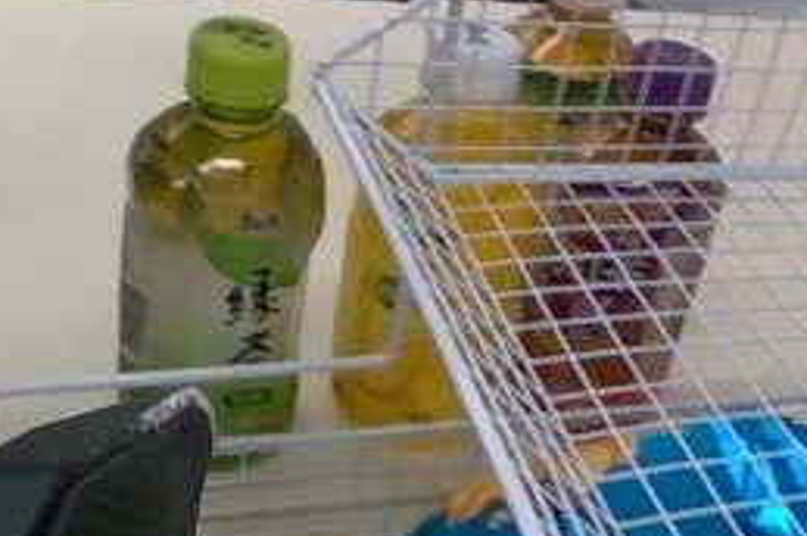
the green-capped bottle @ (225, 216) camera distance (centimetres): 36
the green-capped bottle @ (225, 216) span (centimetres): 11
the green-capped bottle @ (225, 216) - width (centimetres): 6
